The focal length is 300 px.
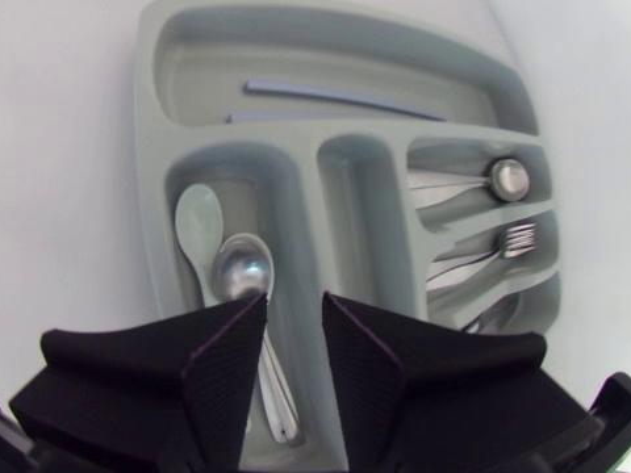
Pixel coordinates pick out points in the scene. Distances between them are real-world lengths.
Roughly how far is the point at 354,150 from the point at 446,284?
0.14 meters

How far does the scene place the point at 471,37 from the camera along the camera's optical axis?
0.29m

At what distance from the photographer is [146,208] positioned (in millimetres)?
102

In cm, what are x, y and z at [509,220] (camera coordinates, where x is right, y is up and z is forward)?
(17.5, 1.2, 22.8)

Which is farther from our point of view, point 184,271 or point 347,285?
point 347,285

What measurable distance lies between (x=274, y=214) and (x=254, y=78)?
0.09 meters

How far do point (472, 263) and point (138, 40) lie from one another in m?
0.28

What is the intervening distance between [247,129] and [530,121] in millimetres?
297

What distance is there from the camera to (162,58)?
0.12 metres

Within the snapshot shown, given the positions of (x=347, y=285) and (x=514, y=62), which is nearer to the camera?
(x=347, y=285)

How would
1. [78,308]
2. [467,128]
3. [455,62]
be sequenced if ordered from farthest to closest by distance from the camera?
[455,62]
[467,128]
[78,308]

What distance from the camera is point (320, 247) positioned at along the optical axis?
12.7 centimetres

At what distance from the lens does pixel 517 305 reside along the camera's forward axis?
0.926ft

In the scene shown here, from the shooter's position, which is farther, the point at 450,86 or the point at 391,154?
the point at 450,86

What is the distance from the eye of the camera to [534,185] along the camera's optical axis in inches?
10.01

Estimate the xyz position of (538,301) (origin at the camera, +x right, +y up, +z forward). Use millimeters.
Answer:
(254, -77, 265)

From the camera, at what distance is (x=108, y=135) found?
0.393 feet

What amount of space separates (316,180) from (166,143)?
0.214ft

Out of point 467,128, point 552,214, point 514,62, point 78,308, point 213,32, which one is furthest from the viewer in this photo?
point 514,62

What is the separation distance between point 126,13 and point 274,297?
19.7 cm

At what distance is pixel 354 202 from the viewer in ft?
0.55

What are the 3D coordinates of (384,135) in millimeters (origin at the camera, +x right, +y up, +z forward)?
(35, 50, 142)

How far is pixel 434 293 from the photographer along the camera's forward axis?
0.697 feet
